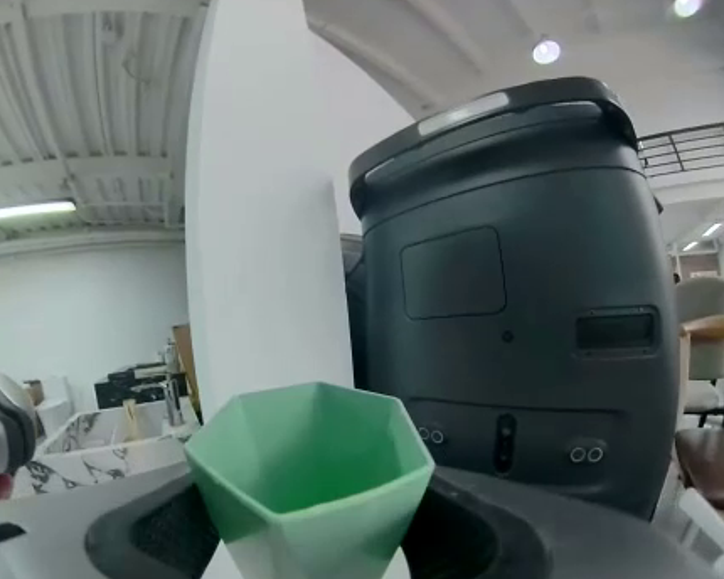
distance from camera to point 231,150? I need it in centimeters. roughly 34.0 cm
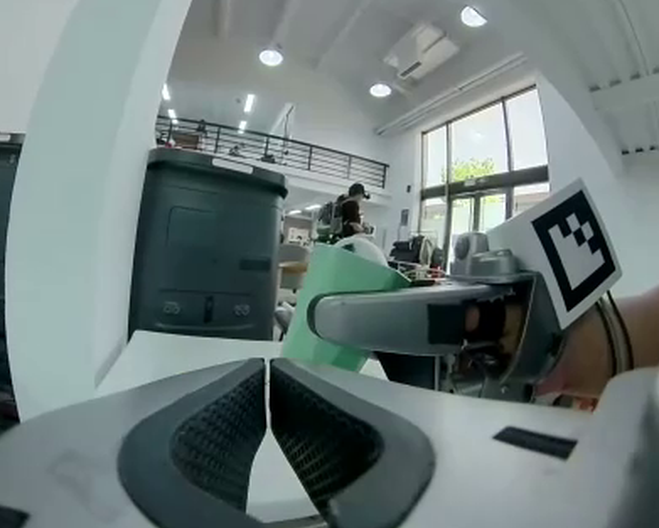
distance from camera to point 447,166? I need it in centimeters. roughly 622.9 cm
